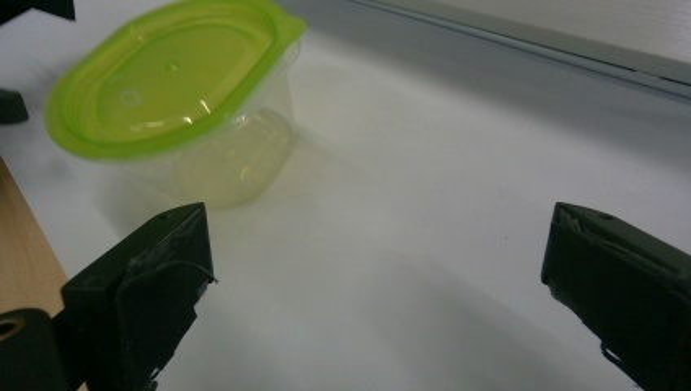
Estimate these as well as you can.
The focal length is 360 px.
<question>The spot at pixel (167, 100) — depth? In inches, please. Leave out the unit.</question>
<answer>5.8</answer>
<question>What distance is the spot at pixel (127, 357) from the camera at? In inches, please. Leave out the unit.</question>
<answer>2.3</answer>
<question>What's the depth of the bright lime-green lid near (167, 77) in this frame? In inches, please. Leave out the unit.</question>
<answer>6.2</answer>
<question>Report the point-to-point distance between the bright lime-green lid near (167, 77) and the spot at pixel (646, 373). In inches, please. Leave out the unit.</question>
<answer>7.2</answer>
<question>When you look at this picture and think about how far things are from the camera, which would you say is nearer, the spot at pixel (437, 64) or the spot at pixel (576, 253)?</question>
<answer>spot at pixel (576, 253)</answer>
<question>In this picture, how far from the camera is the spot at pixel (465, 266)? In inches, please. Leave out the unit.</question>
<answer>5.5</answer>
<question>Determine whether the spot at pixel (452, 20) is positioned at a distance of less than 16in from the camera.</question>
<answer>yes</answer>
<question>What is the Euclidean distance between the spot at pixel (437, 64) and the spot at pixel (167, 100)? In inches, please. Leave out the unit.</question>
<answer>5.7</answer>
